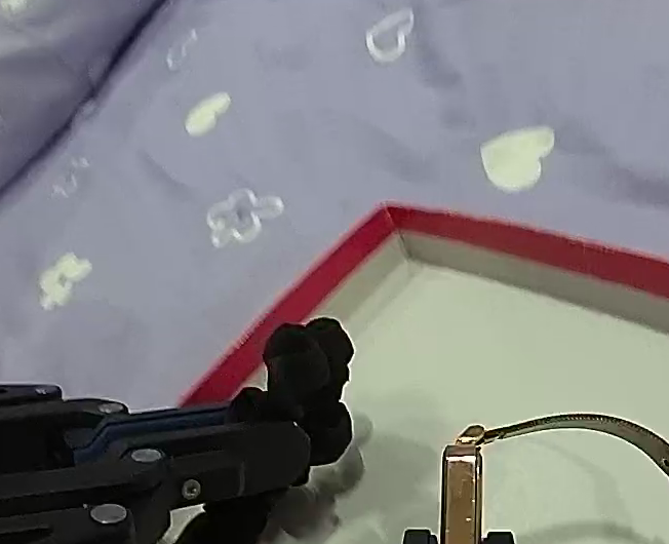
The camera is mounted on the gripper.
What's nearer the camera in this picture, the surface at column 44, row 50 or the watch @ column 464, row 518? the watch @ column 464, row 518
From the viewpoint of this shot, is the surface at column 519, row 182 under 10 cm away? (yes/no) no
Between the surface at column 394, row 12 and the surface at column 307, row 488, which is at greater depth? the surface at column 394, row 12
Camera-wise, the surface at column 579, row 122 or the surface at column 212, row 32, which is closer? the surface at column 579, row 122
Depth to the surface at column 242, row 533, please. around 17.9 cm
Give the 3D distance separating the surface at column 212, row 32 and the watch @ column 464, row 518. around 50.4 cm
